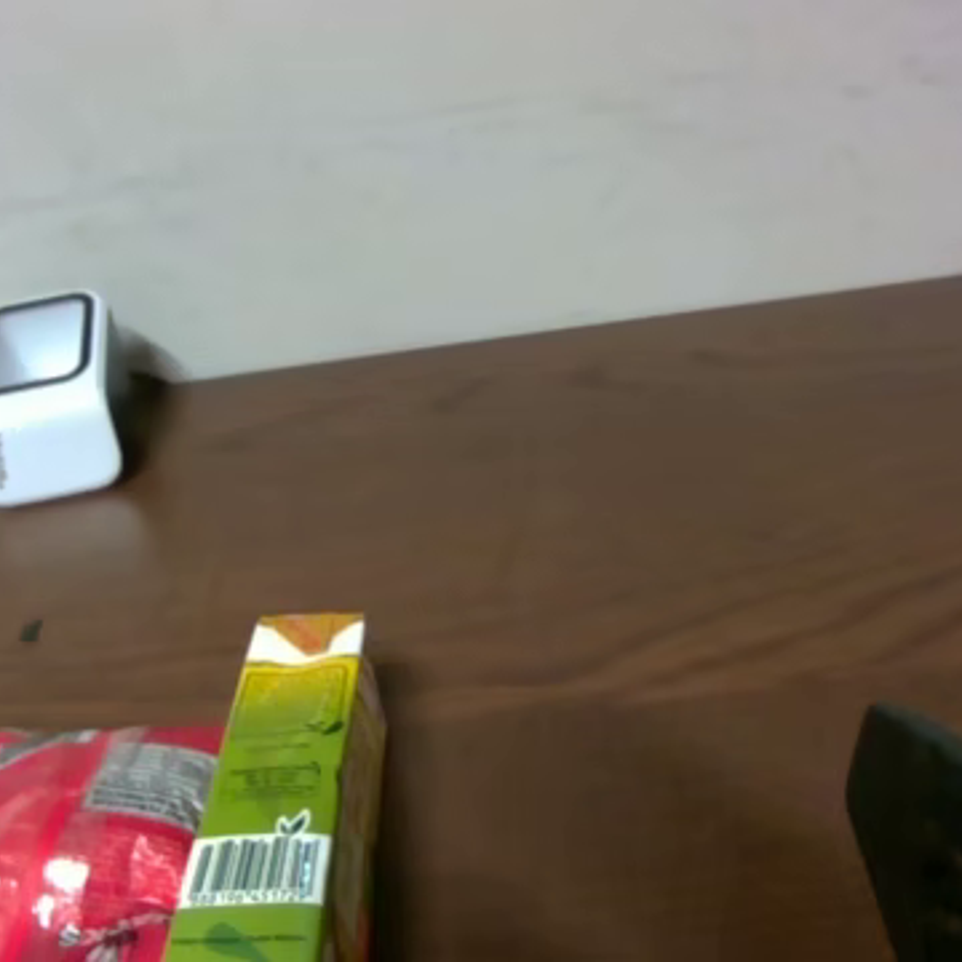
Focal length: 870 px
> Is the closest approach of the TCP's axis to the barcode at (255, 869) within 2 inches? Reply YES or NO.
NO
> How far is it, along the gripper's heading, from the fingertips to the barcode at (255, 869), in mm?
Something like 83 millimetres.
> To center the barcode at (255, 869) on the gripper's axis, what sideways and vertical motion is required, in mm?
Move the gripper 36 millimetres to the left and 107 millimetres down.
